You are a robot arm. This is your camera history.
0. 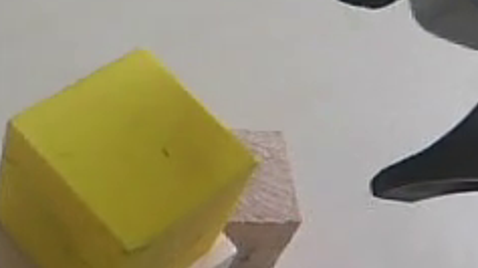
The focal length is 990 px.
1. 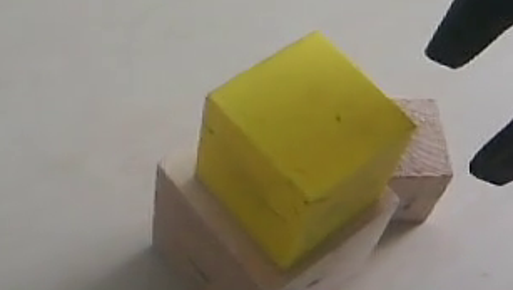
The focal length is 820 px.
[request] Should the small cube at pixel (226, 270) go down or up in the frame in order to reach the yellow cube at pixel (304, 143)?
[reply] up
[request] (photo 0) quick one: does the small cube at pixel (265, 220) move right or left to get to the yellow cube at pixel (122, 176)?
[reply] left
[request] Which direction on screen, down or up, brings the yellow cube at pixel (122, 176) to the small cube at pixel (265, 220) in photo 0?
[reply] down
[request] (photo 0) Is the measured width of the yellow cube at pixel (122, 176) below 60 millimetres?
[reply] no
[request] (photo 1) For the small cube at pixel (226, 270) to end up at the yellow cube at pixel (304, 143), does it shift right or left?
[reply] right
